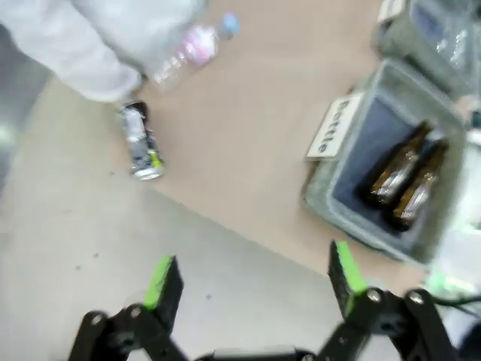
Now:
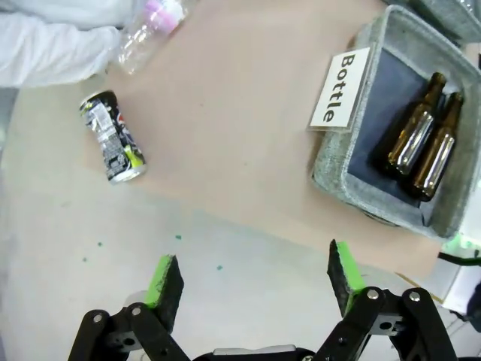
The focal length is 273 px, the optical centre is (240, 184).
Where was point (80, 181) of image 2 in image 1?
[88, 192]
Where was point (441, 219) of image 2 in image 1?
[419, 249]
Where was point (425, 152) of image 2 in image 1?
[406, 187]
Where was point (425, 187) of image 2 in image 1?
[404, 217]
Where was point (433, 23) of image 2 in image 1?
[425, 77]
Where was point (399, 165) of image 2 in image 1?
[380, 194]
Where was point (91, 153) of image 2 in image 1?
[117, 152]
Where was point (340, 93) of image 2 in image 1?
[333, 131]
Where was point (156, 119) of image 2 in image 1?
[179, 133]
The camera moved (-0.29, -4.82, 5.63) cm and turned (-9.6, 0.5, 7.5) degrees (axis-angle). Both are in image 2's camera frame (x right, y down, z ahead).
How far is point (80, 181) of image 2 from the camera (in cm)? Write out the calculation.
Same point in image 1: (88, 192)
Lens distortion: too large to triangulate
Depth by eye ≈ 117.8 cm
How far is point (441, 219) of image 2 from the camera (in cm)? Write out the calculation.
Same point in image 1: (419, 249)
Lens distortion: too large to triangulate
Depth by eye ≈ 32.9 cm
